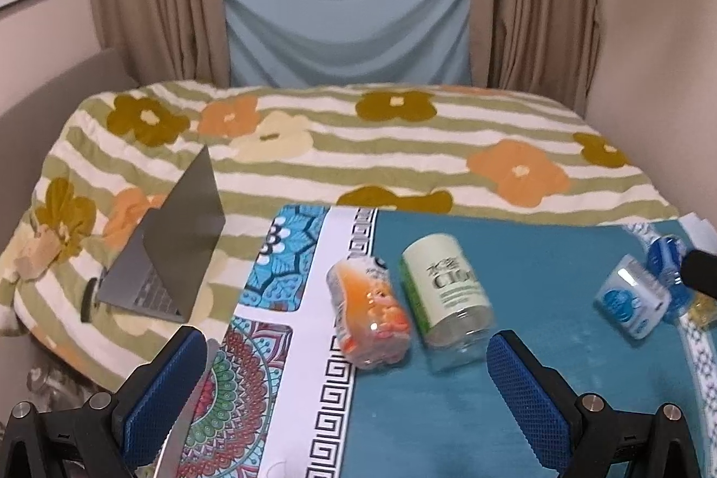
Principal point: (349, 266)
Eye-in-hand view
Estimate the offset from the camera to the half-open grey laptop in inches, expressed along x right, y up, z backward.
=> [-11.5, -1.0, -19.9]
